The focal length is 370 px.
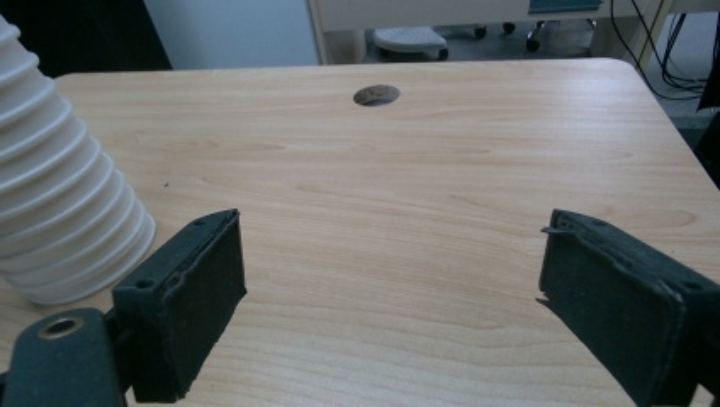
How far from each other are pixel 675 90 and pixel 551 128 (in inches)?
54.22

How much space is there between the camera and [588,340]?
7.8 cm

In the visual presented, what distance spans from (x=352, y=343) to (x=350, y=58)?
6.003 feet

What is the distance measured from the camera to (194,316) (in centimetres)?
7.0

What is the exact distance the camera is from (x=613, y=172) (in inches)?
9.98

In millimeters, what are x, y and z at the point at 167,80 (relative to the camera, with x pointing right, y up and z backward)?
(-267, 171, -510)

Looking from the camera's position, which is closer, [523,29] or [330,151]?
[330,151]

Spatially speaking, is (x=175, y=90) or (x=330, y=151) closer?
(x=330, y=151)

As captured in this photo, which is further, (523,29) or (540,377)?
(523,29)

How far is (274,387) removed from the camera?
0.175 metres

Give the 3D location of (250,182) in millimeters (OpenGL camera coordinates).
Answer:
(-89, 17, -302)

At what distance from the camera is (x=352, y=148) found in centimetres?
31.9

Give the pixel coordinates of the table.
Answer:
(408, 178)

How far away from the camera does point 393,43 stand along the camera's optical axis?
6.146 ft

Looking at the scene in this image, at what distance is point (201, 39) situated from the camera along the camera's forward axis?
164.7 centimetres

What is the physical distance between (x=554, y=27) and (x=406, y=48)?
0.783 m

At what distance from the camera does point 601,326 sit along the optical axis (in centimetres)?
7.4

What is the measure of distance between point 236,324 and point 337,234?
81mm
